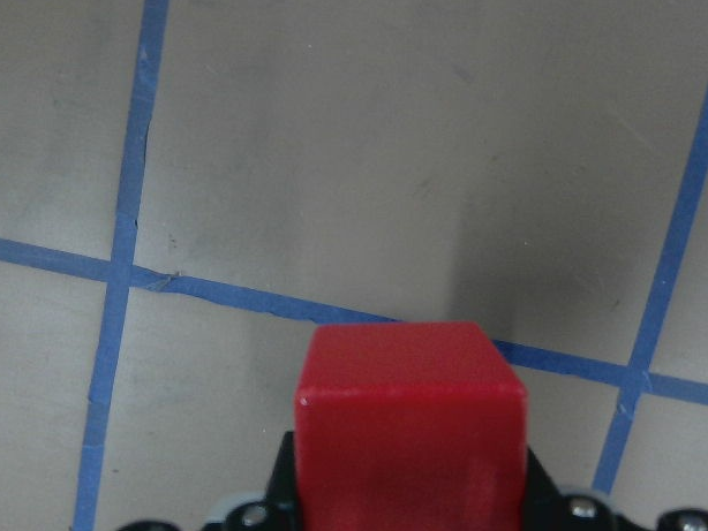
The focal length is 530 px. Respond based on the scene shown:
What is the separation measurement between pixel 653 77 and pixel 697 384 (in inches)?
5.54

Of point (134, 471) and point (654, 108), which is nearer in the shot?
point (654, 108)

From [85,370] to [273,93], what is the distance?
0.153m

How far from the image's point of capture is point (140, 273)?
241 mm

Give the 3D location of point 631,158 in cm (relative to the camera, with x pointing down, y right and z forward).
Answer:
(-4.7, 12.1, 22.9)

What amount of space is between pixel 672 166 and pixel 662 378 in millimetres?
97

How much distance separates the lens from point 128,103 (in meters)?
0.229

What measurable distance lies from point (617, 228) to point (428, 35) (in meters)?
0.118

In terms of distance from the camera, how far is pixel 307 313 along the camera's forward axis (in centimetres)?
24.2

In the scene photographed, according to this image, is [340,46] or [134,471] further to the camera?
[134,471]

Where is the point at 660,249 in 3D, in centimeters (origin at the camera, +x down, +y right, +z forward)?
(-0.7, 13.7, 23.5)

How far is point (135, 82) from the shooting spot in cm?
22.8

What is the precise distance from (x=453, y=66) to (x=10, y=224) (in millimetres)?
206

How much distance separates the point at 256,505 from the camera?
0.113 m

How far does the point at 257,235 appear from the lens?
0.779ft

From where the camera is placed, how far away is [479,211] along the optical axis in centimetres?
23.4

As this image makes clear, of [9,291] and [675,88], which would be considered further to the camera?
[9,291]

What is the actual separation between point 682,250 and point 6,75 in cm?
30.4

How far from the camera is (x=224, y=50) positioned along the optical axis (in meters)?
0.225

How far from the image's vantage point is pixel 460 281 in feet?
0.783

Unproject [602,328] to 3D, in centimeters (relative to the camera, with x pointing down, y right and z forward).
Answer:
(2.9, 11.3, 24.1)
